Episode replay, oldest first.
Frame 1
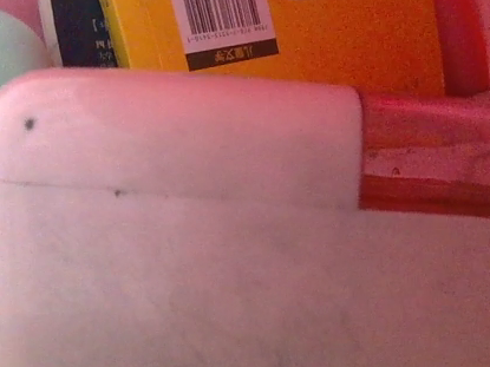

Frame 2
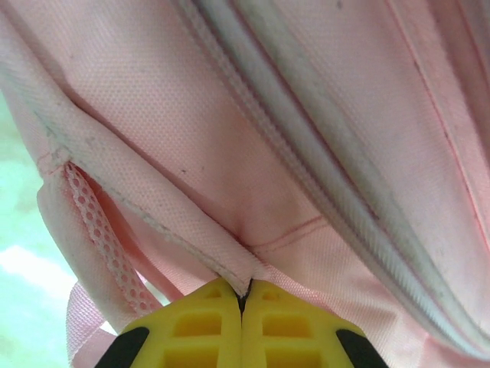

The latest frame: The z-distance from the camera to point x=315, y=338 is 0.061 meters.
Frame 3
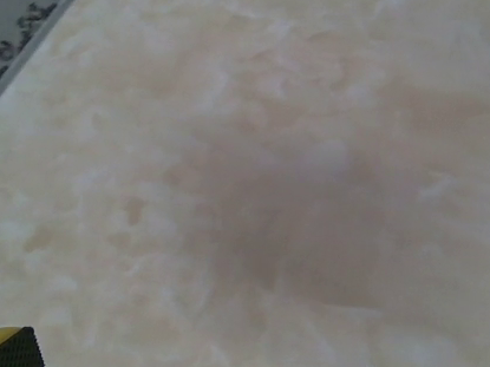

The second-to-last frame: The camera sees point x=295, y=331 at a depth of 0.072 meters.
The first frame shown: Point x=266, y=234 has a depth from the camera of 0.054 meters.
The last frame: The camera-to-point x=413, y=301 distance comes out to 0.181 meters.
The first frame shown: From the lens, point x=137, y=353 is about 0.056 meters away.
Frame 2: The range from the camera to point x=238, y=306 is 0.075 meters.
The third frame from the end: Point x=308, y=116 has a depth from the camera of 0.054 meters.
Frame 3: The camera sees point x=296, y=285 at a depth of 0.191 meters.
